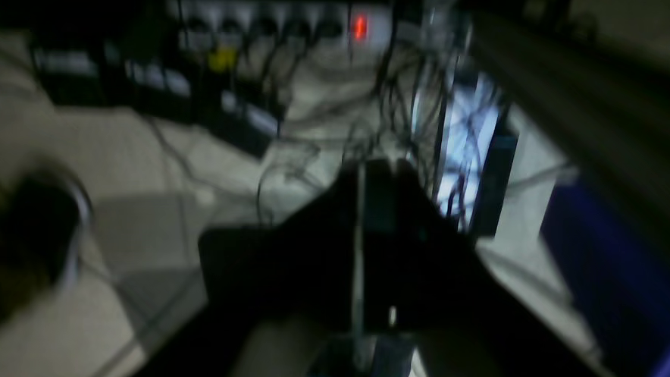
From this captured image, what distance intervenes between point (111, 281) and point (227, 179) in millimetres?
387

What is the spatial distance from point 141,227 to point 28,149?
0.235 m

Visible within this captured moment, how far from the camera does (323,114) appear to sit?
71.3 centimetres

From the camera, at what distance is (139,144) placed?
791mm

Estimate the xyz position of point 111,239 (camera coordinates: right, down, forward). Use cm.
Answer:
(-46.1, 10.7, 90.0)

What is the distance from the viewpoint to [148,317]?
98.2 cm

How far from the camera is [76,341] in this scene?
1006 millimetres

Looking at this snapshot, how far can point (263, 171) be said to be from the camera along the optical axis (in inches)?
31.04

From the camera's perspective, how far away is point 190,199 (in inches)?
33.05

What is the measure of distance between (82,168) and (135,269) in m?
0.238

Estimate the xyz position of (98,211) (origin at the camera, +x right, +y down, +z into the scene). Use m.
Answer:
(-0.467, 0.047, 0.871)

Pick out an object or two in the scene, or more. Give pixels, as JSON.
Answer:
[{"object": "red light", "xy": [358, 27]}]

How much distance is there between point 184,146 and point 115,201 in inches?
7.97

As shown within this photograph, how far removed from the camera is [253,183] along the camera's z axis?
2.644ft

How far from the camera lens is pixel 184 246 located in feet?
2.923
